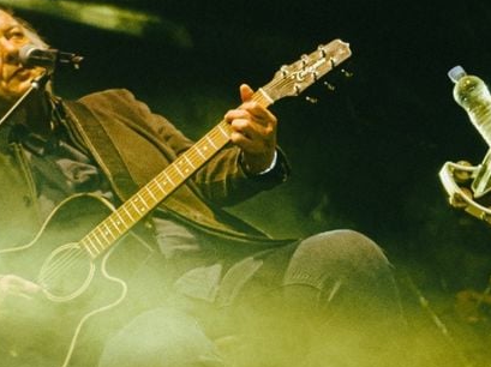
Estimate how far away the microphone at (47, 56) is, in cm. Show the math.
Opposite edges: (18, 55), (82, 62)
True span across the view ≈ 20.3 cm
Apparent span = √((82 - 18)² + (62 - 55)²) = 64 px
Focal length ≈ 750 px
Depth = focal length × true span / apparent span = 750 × 20.3 / 64 = 237.9 cm
